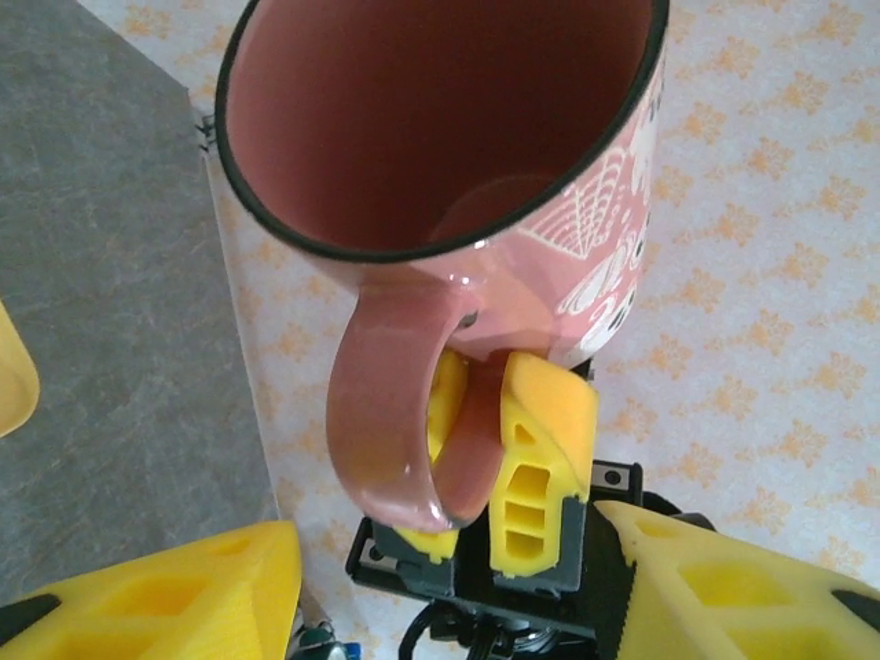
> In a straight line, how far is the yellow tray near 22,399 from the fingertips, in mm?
392 millimeters
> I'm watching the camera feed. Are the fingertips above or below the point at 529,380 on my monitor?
below
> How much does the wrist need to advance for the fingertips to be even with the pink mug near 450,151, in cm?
10.4 centimeters
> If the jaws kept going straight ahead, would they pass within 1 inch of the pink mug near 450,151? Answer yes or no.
no
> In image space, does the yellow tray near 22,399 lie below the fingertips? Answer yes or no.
no
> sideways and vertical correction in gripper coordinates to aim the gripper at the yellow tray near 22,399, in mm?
left by 285 millimeters, then down by 129 millimeters
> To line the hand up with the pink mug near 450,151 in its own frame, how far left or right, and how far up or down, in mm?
right by 2 millimeters, then up by 49 millimeters
